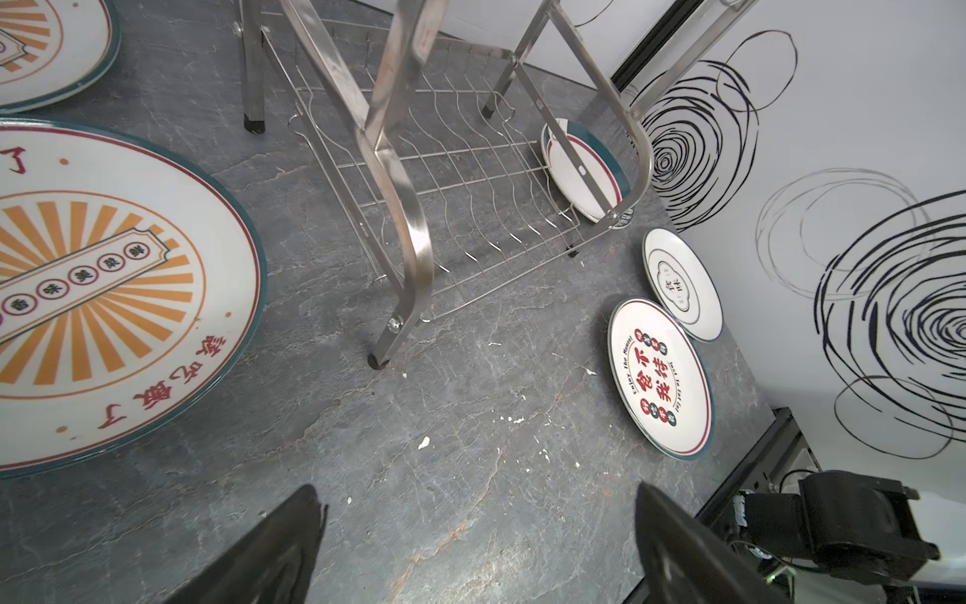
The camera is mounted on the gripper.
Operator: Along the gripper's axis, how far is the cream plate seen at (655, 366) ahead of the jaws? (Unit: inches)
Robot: 12.5
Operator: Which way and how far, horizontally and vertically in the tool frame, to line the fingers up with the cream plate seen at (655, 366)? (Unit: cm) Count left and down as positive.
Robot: (-24.6, 18.9)
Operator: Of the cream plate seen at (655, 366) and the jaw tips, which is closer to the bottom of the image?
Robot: the jaw tips
